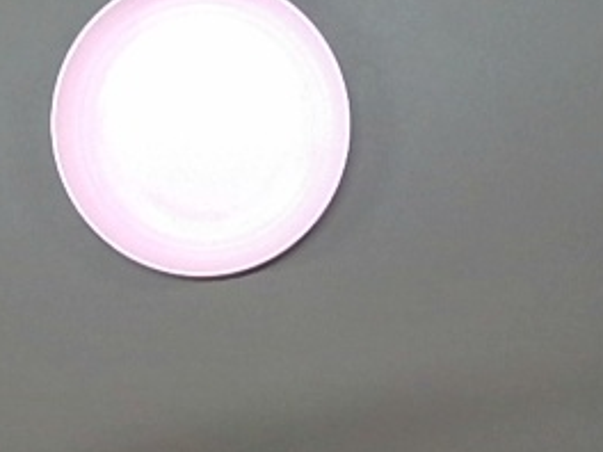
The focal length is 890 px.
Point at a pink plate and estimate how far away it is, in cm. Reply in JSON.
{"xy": [199, 110], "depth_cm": 59.6}
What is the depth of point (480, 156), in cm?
60.3
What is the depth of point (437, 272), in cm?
61.4
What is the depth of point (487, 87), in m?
0.597
